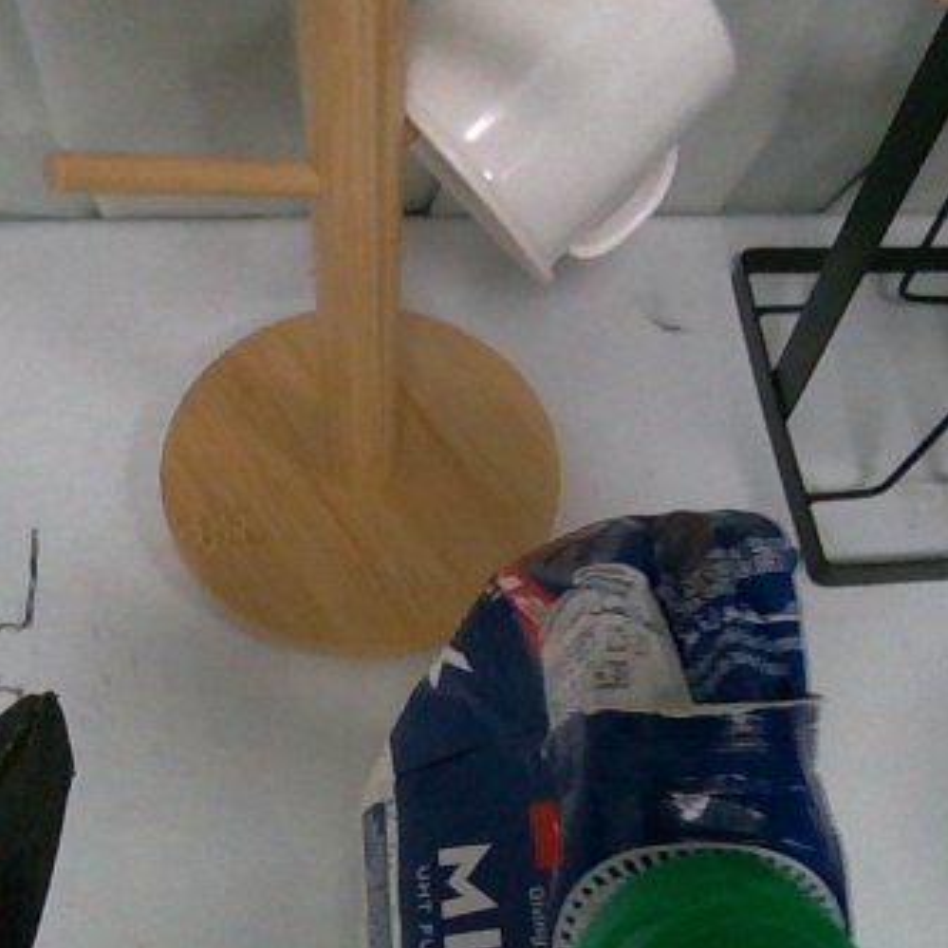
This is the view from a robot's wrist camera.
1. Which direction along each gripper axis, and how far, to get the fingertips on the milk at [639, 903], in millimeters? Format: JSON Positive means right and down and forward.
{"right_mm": 13, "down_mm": 19, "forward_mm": -6}
